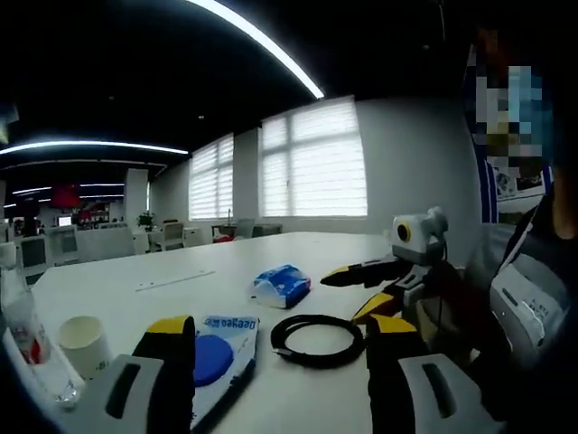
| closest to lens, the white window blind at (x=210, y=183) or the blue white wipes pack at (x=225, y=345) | the blue white wipes pack |
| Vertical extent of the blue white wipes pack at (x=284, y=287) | 0.054 m |
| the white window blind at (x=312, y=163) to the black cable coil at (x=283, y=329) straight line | 2.576 m |
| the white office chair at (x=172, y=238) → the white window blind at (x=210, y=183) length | 1.600 m |
